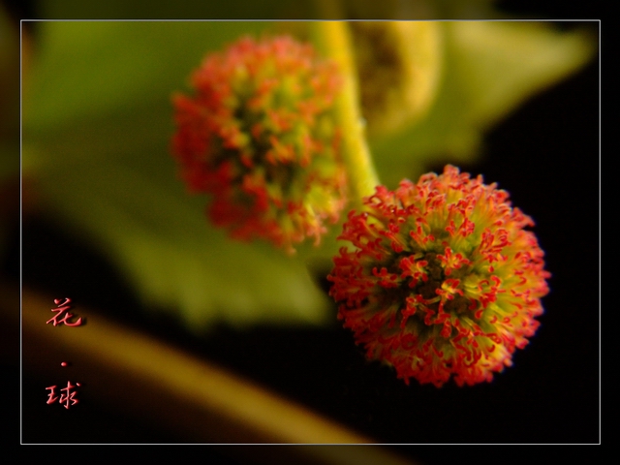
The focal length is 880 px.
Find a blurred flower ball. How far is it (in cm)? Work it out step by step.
Pixel: (263, 140)
Edges: (244, 38), (289, 251)
Size in pixels = sqrt((289 - 244)^2 + (251 - 38)^2) = 218 px
True size: about 1.5 cm
Distance = focal length * true size / size in pixels = 880 * 1.5 / 218 = 6.1 cm
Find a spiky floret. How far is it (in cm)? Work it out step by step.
Pixel: (441, 278)
Edges: (365, 206), (520, 348)
Size in pixels = sqrt((520 - 365)^2 + (348 - 206)^2) = 210 px
True size: about 1.4 cm
Distance = focal length * true size / size in pixels = 880 * 1.4 / 210 = 5.9 cm
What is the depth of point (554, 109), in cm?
6.8
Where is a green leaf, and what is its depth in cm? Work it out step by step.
Pixel: (139, 179)
Edges: (52, 22), (247, 322)
Size in pixels = sqrt((247 - 52)^2 + (322 - 22)^2) = 358 px
True size: about 2.7 cm
Distance = focal length * true size / size in pixels = 880 * 2.7 / 358 = 6.6 cm
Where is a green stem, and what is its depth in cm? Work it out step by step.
Pixel: (348, 108)
Edges: (330, 21), (361, 203)
Size in pixels = sqrt((361 - 330)^2 + (203 - 21)^2) = 185 px
True size: about 1.3 cm
Distance = focal length * true size / size in pixels = 880 * 1.3 / 185 = 6.2 cm
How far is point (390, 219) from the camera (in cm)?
5.8
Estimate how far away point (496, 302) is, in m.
0.058
